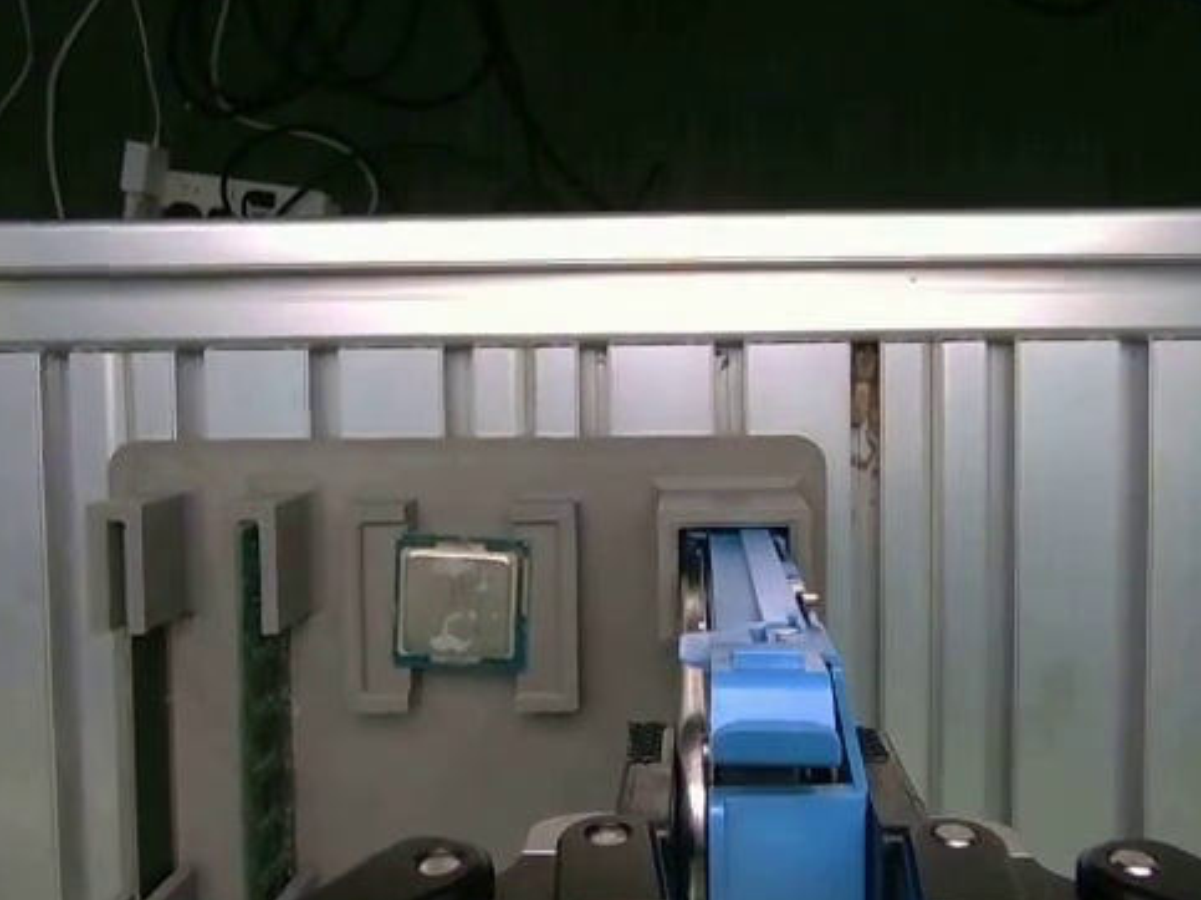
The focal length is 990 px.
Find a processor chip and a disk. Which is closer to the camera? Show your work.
Processor chip: pixel (456, 602), depth ≈ 27.1 cm
Disk: pixel (769, 784), depth ≈ 12.9 cm
Compare the depths: 12.9 < 27.1
Closer to the camera: disk
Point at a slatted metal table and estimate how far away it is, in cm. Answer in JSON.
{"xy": [1157, 520], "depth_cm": 29.4}
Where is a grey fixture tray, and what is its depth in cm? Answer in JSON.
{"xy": [583, 481], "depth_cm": 28.3}
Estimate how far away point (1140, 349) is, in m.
0.29
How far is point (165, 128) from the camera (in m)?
1.12
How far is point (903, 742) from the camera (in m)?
0.29
